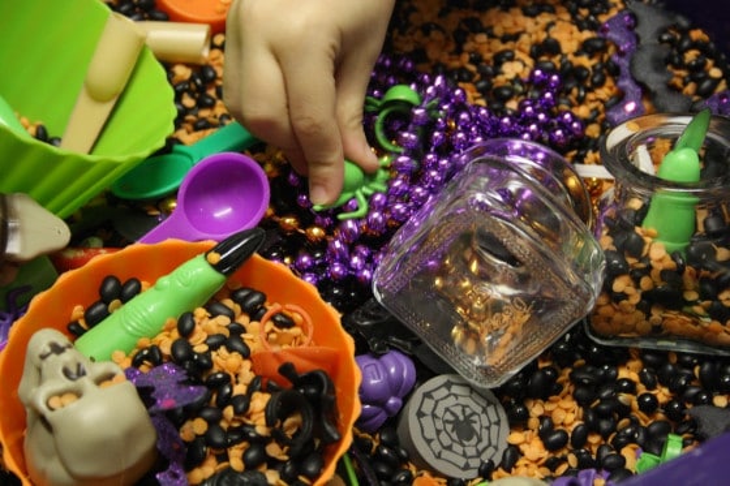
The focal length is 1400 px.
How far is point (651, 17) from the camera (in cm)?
64.7
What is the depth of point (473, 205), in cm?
52.7
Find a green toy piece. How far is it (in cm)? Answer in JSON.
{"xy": [675, 201], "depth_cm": 52.5}
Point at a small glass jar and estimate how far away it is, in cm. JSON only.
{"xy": [496, 262], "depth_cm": 54.8}
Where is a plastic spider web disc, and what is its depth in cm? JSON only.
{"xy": [452, 426], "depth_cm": 53.8}
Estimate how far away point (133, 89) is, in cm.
58.5
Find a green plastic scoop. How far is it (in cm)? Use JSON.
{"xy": [179, 163], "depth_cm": 59.4}
